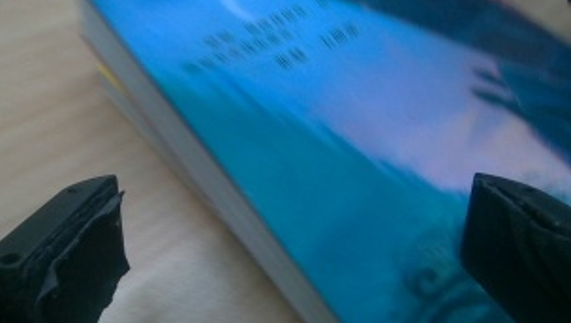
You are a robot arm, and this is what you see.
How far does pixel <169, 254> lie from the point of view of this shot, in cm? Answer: 13.4 centimeters
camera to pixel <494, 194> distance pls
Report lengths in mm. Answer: 79 millimeters
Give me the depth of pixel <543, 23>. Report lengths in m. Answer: 0.248 meters
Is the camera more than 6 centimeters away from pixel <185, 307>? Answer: yes
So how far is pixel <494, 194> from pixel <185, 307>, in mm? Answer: 94 millimeters
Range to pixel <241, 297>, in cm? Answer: 13.2 centimeters
